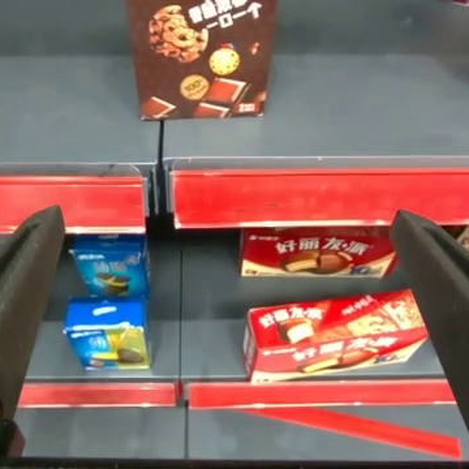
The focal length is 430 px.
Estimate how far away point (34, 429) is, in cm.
91.5
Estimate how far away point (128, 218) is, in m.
0.30
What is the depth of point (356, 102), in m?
0.33
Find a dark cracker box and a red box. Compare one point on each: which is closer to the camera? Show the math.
Dark cracker box: at (203, 41), depth ≈ 27.0 cm
Red box: at (341, 252), depth ≈ 67.0 cm
Depths: 27.0 < 67.0
Closer to the camera: dark cracker box
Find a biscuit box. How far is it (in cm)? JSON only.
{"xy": [330, 336], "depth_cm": 54.3}
